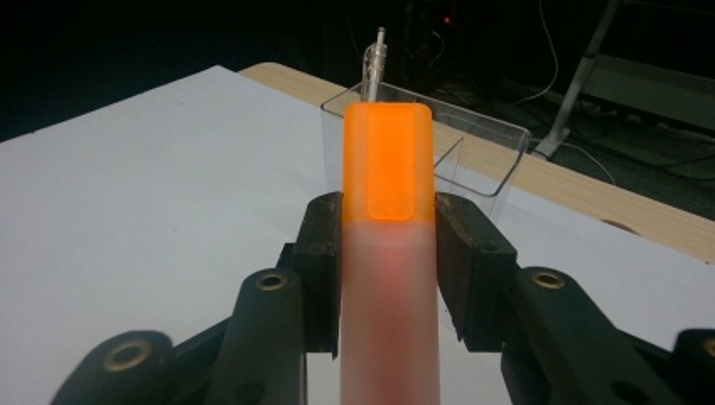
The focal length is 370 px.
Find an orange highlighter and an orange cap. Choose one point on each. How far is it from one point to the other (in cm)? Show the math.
Orange highlighter: at (388, 311), depth ~ 8.4 cm
Orange cap: at (388, 178), depth ~ 9.2 cm
Gap across the image ~ 3.1 cm
Depth gap = 9.2 - 8.4 = 0.8 cm
Total distance = sqrt(gap across the image**2 + depth gap**2) = sqrt(3.1**2 + 0.8**2) = 3.2 cm
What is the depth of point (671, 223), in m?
0.35
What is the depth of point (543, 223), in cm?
31.3
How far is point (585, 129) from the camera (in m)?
1.66
